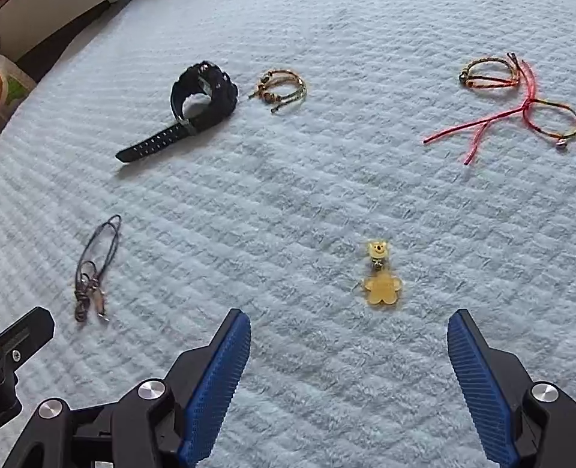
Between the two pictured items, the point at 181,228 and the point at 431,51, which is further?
the point at 431,51

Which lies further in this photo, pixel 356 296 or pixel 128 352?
pixel 128 352

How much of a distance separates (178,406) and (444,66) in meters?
0.334

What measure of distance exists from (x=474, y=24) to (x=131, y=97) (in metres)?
0.429

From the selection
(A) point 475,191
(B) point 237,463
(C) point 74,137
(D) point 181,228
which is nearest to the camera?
(B) point 237,463

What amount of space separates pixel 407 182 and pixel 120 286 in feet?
0.727

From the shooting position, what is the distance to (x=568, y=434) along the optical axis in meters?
0.052

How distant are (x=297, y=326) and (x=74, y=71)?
710 millimetres

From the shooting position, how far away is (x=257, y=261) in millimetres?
234

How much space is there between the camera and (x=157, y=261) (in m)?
0.262

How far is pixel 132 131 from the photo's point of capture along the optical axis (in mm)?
383

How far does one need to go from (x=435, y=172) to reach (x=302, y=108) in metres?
0.136

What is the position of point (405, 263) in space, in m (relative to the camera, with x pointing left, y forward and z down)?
(-0.067, 0.203, 0.017)

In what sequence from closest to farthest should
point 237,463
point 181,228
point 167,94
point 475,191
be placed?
point 237,463 < point 475,191 < point 181,228 < point 167,94

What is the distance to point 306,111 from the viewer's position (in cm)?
30.6

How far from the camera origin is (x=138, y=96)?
42.5 cm

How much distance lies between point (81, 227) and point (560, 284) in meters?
0.387

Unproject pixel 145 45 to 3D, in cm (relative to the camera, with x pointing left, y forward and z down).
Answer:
(25.3, 53.5, -31.2)

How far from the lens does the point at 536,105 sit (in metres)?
0.239

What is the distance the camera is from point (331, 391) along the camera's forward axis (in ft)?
0.583

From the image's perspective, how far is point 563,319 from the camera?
15.4 centimetres

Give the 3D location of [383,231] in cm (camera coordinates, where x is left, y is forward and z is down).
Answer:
(-5.7, 21.8, -0.1)

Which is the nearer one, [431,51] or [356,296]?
[356,296]
